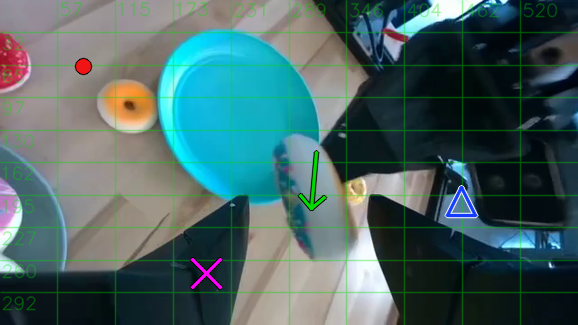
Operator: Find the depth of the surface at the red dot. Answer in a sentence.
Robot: The surface at the red dot sits 254 mm from the camera.
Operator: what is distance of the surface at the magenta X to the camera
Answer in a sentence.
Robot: Seen from the camera, the surface at the magenta X lies at a depth of 62 mm.
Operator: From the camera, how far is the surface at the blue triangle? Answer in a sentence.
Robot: The surface at the blue triangle has a depth from the camera of 653 mm.
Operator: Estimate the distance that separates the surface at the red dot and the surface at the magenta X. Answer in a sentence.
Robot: Measured in 3D, the distance from the surface at the red dot to the surface at the magenta X is 273 mm.
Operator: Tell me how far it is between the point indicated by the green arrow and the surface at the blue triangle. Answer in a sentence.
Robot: The 3D distance between the point indicated by the green arrow and the surface at the blue triangle comes to 681 mm.
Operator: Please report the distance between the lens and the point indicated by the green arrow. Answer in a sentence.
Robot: From the look of it, the point indicated by the green arrow is 93 mm from the camera.
